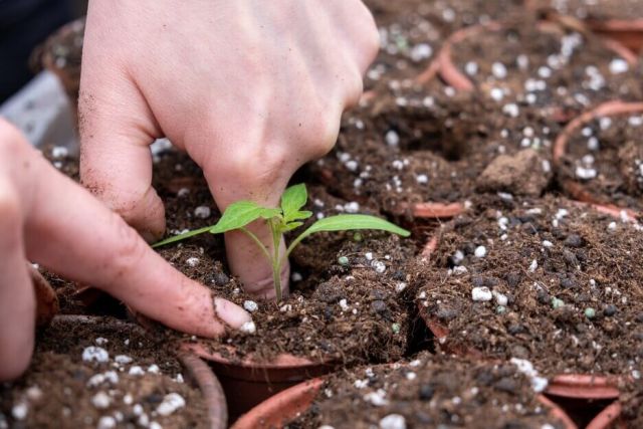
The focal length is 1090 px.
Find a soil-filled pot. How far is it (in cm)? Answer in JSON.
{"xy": [434, 154], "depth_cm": 41.4}
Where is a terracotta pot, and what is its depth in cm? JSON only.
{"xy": [475, 31], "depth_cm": 48.6}
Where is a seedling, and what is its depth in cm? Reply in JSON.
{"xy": [285, 224], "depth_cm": 31.0}
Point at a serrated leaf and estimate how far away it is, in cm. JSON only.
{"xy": [354, 224], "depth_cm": 31.1}
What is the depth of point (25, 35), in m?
0.528
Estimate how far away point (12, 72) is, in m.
0.531
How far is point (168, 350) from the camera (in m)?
0.296
